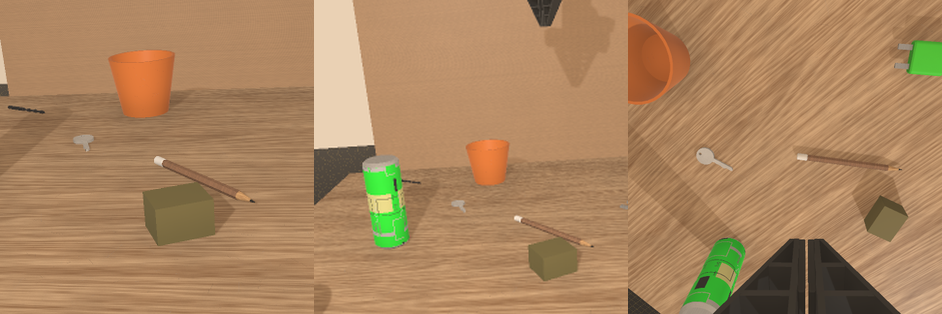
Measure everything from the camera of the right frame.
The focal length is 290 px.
The lateral and vertical move bringing the gripper in line with the can is 11.8 centimeters to the left and 21.6 centimeters down.
Lining my fingers up with the key takes a sideways move of 13.8 centimeters to the left.
For the TCP to aim directly at the plug, the required in-plane correction is 14.1 centimeters to the right and 5.6 centimeters up.
Your fingertips get to the cup if you move the hand 21.3 centimeters to the left, 5.5 centimeters up and 29.5 centimeters forward.
Relative to my fingers, the pencil is on my right.
To be in line with the block, the fingertips should slide 11.2 centimeters to the right.
In the gripper's forward direction, the gap from the tips to the can measures 21.1 centimeters.
